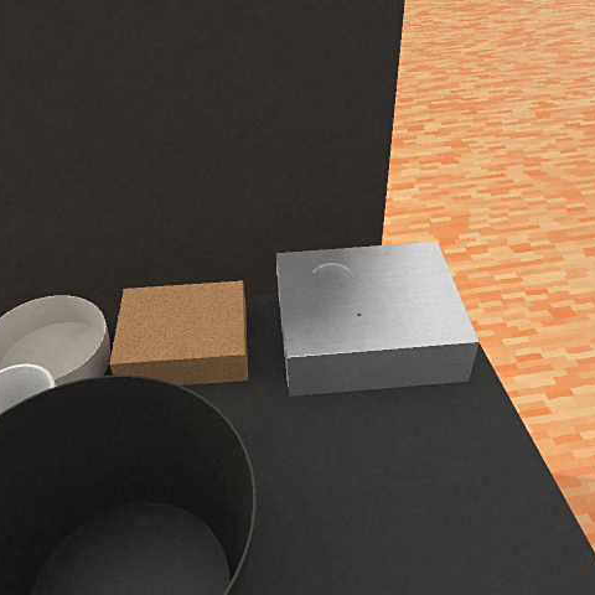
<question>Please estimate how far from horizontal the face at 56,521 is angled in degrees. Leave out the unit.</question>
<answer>76</answer>
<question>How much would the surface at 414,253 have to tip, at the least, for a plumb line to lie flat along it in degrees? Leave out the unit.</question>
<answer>90</answer>
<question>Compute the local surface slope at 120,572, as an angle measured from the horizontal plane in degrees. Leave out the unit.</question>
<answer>0</answer>
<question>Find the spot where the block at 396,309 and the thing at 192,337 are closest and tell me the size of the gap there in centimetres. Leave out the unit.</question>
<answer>4.0</answer>
